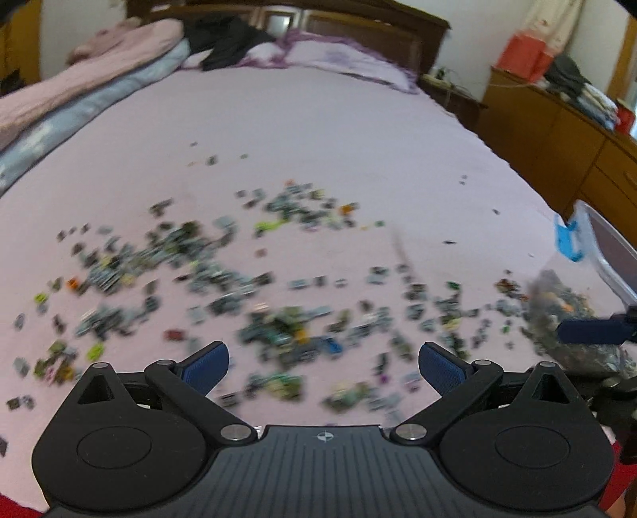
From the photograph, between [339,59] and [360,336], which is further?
[339,59]

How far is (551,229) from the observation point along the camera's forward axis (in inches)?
20.67

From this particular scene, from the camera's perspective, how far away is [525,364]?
0.839 feet

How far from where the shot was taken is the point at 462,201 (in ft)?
1.562

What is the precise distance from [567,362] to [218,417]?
379mm

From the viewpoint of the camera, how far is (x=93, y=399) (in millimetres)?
64

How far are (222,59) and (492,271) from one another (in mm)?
1354

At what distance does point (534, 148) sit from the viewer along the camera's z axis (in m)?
1.324

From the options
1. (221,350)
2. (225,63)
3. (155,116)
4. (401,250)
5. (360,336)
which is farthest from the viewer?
(225,63)

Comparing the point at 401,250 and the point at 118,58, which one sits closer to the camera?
the point at 401,250

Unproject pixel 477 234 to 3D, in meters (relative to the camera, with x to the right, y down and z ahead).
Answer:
(0.232, -0.060, 0.409)

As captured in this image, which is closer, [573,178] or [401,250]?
[401,250]

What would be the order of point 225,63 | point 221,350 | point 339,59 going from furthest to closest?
point 339,59 > point 225,63 > point 221,350

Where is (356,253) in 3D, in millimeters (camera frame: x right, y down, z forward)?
(32, -21, 318)

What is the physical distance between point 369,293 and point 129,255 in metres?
0.243

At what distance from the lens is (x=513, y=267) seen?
0.374 metres

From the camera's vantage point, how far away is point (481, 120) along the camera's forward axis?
1.758 m

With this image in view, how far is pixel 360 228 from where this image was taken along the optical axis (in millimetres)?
350

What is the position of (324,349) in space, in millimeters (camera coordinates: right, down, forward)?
(-1, 60, 233)

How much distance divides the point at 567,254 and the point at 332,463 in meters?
0.329

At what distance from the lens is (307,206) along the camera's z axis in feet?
1.184

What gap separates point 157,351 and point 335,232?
0.736ft

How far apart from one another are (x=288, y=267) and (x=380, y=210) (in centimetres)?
16.6
